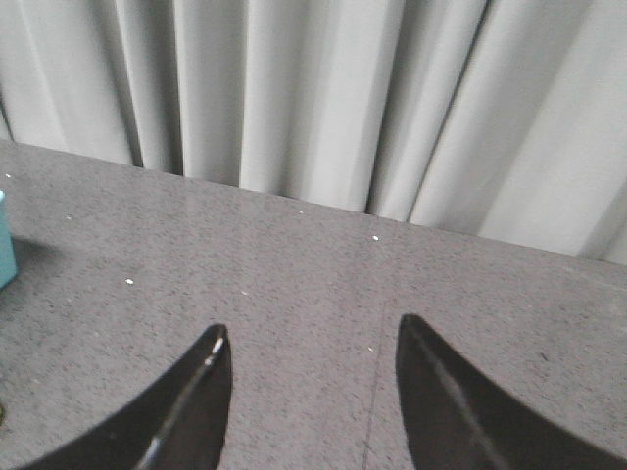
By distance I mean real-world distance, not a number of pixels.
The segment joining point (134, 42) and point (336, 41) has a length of 0.246 meters.
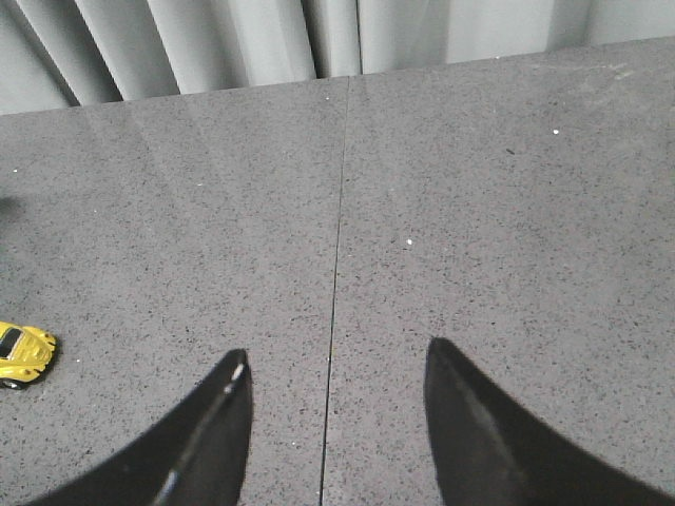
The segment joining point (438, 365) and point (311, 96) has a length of 0.582 meters.
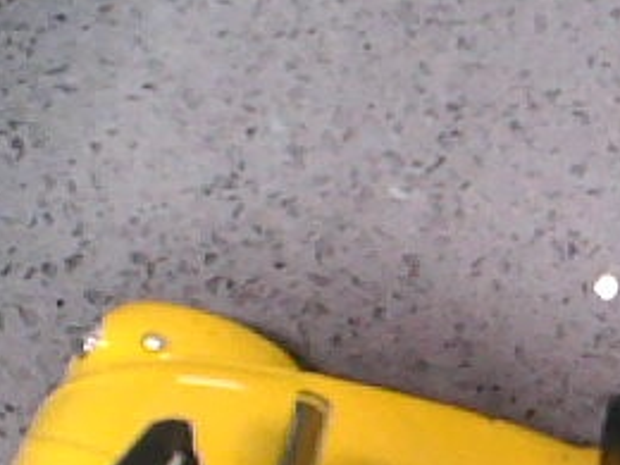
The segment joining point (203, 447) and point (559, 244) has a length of 0.095 meters.
